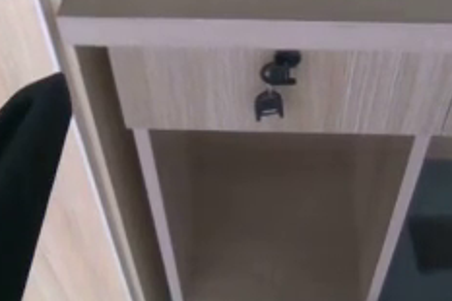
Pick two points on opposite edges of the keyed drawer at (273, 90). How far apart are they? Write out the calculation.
Actual size ≈ 29.0 cm
Edges: (118, 88), (450, 93)
Apparent size = √((450 − 118)² + (93 − 88)²) = 332 px
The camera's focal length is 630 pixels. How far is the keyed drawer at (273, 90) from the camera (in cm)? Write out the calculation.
Distance from the camera = focal length × actual size ÷ apparent size = 630 × 29.0 ÷ 332 = 55.0 cm
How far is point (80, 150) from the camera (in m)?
0.603
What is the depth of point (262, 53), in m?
0.511
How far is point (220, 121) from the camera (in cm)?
58.4
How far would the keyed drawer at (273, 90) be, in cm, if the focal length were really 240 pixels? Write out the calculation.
Distance from the camera = focal length × actual size ÷ apparent size = 240 × 29.0 ÷ 332 = 21.0 cm
